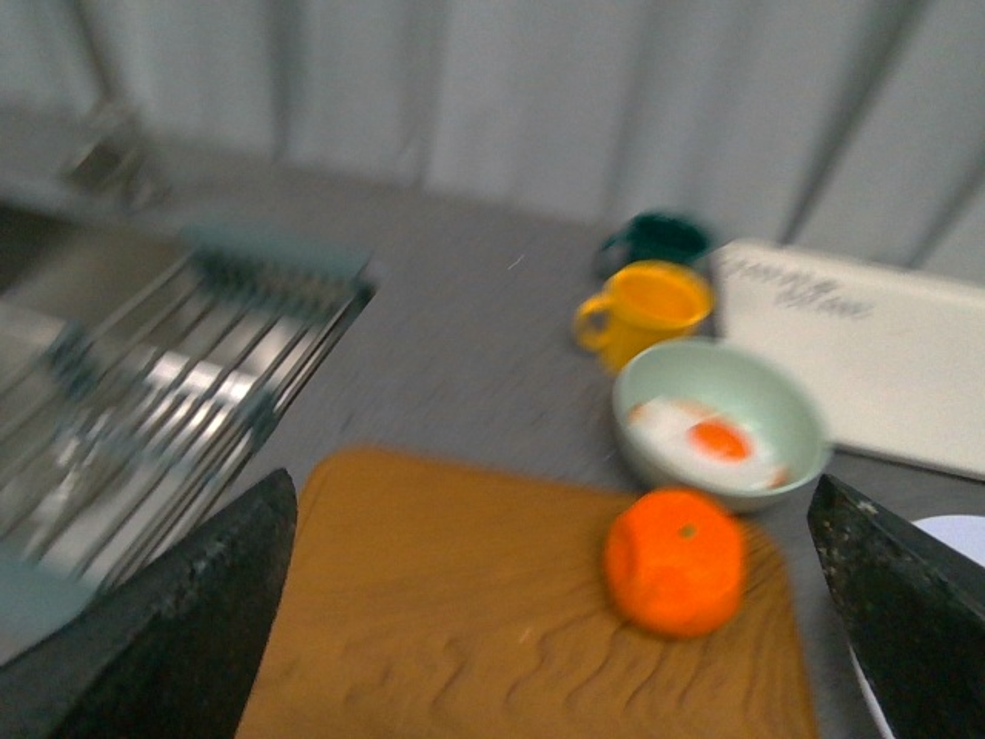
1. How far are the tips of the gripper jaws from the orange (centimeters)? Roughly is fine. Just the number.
23
